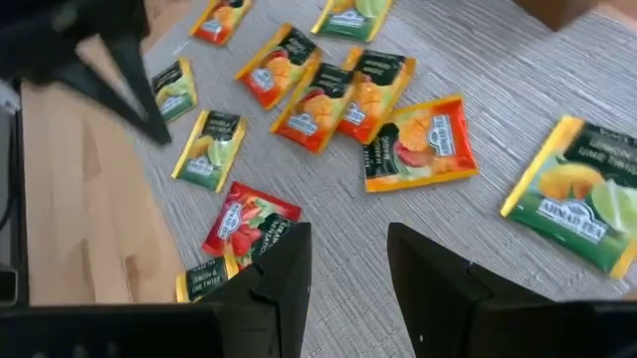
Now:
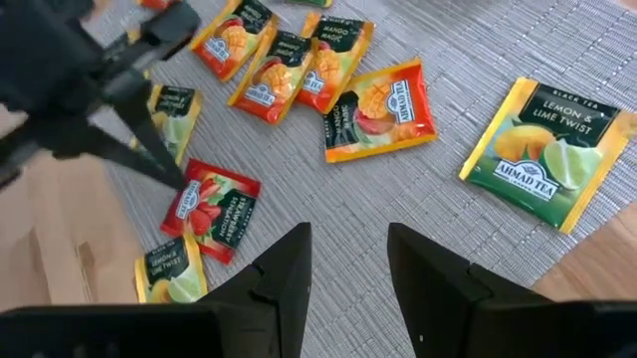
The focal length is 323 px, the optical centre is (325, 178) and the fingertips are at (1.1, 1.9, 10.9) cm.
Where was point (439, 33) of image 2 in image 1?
[480, 69]
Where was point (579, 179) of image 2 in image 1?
[630, 222]
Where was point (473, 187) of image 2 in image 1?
[515, 224]
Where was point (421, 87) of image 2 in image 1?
[462, 122]
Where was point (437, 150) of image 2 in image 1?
[478, 185]
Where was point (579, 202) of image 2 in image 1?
[631, 246]
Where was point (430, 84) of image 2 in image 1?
[471, 119]
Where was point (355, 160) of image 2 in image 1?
[395, 191]
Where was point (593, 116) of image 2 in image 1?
out of view
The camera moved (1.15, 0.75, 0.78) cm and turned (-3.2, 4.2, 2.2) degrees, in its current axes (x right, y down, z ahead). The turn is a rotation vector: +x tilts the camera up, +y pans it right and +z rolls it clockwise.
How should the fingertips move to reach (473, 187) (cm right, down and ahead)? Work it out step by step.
Same point in image 1: (515, 224)
Lens distortion: small
With the camera's turn undone = (515, 224) rotated by (3.2, -4.2, -2.2) degrees = (485, 198)
Disparity in x = 485 − 473 = 12 px
Pixels from centre = 485 − 325 = 160 px
Depth = (focal length × move right − pixels from centre × move ahead) / disparity = (323 × 1.15 − 160 × 0.78) / 12 = (371.45 − 124.8) / 12 = 246.65 / 12 = 20.6 cm
Right of the camera = (x − centre x) × depth / focal length = (473 − 325) × 20.6 / 323 = 9.4 cm
Down from the camera = (y − centre y) × depth / focal length = (187 − 178) × 20.6 / 323 = 0.6 cm
Offset = (right, down, depth) − fingertips = (9.4, 0.6, 20.6) − (1.1, 1.9, 10.9) = (8.3, -1.3, 9.7) cm
Between the fingers? no
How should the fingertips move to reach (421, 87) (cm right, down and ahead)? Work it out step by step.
Same point in image 1: (462, 122)
Lens distortion: small
With the camera's turn undone = (462, 122) rotated by (3.2, -4.2, -2.2) degrees = (434, 100)
Disparity in x = 434 − 421 = 13 px
Pixels from centre = 434 − 325 = 109 px
Depth = (focal length × move right − pixels from centre × move ahead) / disparity = (323 × 1.15 − 109 × 0.78) / 13 = (371.45 − 85.02) / 13 = 286.43 / 13 = 22.0 cm
Right of the camera = (x − centre x) × depth / focal length = (421 − 325) × 22.0 / 323 = 6.5 cm
Down from the camera = (y − centre y) × depth / focal length = (87 − 178) × 22.0 / 323 = -6.2 cm
Offset = (right, down, depth) − fingertips = (6.5, -6.2, 22.0) − (1.1, 1.9, 10.9) = (5.4, -8.1, 11.1) cm
Between the fingers? no
